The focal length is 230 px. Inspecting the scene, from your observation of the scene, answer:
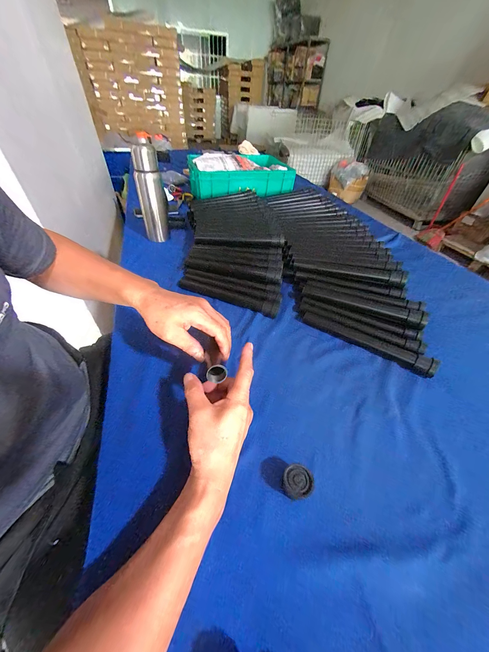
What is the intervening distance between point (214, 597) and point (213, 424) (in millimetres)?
161

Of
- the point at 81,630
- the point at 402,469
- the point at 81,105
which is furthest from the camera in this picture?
the point at 81,105

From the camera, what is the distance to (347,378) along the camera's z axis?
415 millimetres

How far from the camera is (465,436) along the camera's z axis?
0.360 meters

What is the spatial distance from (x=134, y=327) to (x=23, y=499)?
0.282 m

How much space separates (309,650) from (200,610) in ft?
0.328

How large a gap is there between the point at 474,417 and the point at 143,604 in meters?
0.501

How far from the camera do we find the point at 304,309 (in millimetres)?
529

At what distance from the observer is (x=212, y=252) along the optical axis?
24.53 inches

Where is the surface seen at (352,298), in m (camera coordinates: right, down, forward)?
(0.239, -0.061, 0.518)

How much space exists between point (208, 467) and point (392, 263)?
0.544 m

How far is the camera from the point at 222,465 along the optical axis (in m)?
0.246

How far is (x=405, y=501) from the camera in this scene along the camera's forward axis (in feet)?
0.938

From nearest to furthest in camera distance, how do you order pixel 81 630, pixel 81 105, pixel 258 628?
pixel 81 630 → pixel 258 628 → pixel 81 105

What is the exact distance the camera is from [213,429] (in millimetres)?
255

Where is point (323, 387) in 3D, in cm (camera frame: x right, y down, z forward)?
(13.6, 10.6, 40.1)

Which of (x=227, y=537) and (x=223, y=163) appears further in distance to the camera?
(x=223, y=163)

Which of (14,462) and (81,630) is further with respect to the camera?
(14,462)

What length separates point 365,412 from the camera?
0.372 m

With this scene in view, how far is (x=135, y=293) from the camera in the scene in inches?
12.79

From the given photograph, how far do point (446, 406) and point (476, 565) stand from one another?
8.18 inches

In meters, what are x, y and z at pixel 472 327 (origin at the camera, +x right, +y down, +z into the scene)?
(0.521, 0.004, 0.536)
